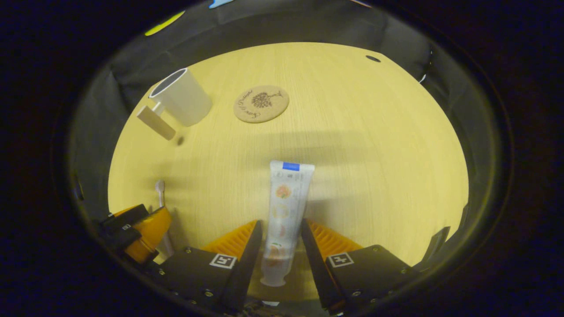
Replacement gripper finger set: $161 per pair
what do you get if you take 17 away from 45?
45 minus 17 is 28.
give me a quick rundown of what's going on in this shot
A gripper with orange and black fingers is positioned around a pale tube on a light yellowish tabletop. A white mug and a round printed coaster sit further back, and there's an orange and black item off to the left. The view is a wide fisheye with dark edges.
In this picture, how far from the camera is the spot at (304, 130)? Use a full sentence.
The distance between the lens and the spot at (304, 130) is 18.3 centimeters.
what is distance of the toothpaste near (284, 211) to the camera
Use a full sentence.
The photo places the toothpaste near (284, 211) at a depth of 12.8 centimeters.
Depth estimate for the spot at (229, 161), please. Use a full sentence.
The z-distance from the camera to the spot at (229, 161) is 18.4 centimeters.
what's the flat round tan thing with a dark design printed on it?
It looks like a round cork coaster.
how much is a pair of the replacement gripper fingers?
A pair costs $161.
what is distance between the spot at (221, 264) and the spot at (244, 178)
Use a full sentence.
Going straight from the spot at (221, 264) to the spot at (244, 178) covers 12.3 centimeters.
